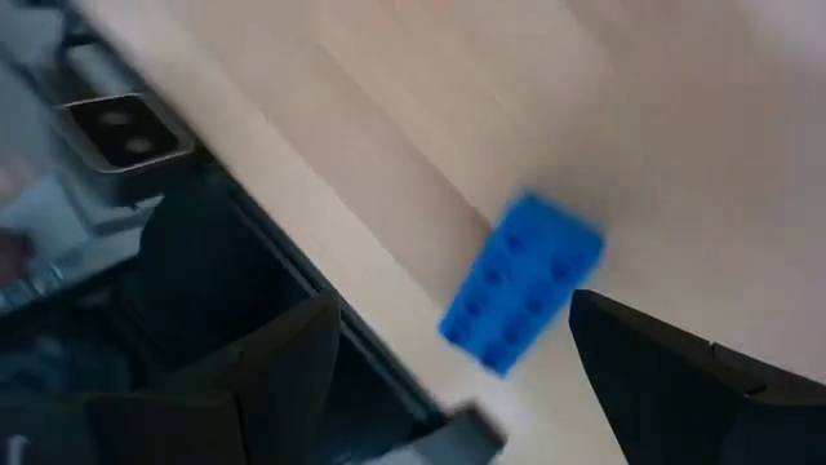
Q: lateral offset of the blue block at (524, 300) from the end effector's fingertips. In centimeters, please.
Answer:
2.8 centimeters to the right
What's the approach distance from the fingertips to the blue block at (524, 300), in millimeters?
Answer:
34 millimeters
